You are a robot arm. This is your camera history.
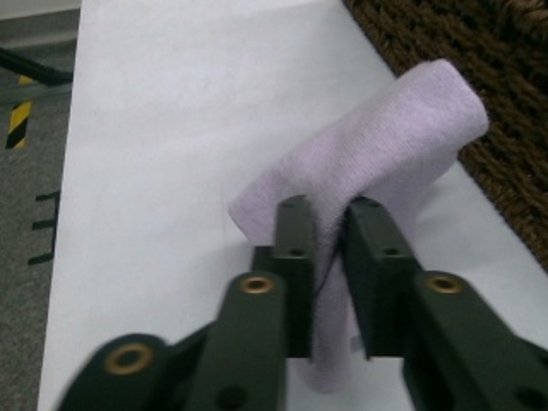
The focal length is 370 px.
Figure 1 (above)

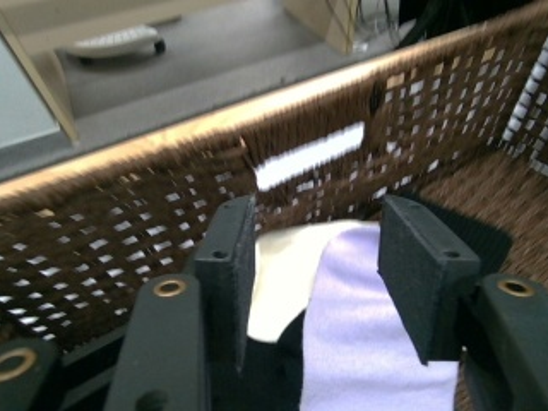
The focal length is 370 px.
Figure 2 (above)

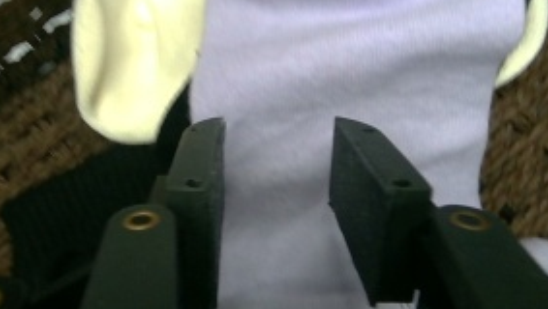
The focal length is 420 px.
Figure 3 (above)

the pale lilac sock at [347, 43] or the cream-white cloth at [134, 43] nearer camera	pale lilac sock
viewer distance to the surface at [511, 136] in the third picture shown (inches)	5.5
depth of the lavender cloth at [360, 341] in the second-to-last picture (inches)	7.4
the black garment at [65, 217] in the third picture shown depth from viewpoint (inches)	4.9
